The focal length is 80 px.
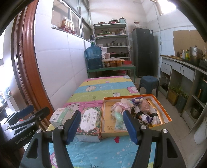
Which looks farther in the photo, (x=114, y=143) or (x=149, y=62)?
(x=149, y=62)

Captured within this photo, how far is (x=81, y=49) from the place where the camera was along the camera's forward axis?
1036mm

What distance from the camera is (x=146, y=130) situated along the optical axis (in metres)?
0.07

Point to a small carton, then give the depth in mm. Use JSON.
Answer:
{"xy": [60, 116], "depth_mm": 291}

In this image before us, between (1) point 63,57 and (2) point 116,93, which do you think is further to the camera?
(1) point 63,57

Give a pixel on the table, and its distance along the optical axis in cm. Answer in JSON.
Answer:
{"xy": [103, 152], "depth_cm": 20.7}

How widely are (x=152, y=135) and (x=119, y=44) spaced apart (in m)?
2.64

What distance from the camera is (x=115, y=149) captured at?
213 mm

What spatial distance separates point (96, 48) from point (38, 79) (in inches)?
42.89

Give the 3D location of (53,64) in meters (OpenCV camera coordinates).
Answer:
(-0.355, -0.186, 0.470)

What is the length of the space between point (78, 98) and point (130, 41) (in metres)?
2.46

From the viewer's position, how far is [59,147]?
0.151 feet

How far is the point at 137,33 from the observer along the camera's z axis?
1617mm

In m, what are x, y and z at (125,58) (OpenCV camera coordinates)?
(0.692, -0.971, 2.178)

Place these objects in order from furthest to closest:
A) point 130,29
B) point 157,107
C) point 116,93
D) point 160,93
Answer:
point 130,29 → point 160,93 → point 116,93 → point 157,107

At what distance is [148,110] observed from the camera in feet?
0.89

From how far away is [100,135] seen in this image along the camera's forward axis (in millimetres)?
250

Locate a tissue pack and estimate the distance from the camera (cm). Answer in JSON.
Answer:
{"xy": [90, 120], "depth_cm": 27.7}

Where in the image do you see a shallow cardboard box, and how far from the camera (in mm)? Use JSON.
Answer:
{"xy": [167, 116], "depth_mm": 258}

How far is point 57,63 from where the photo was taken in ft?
1.71

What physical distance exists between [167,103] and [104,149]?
1376 millimetres
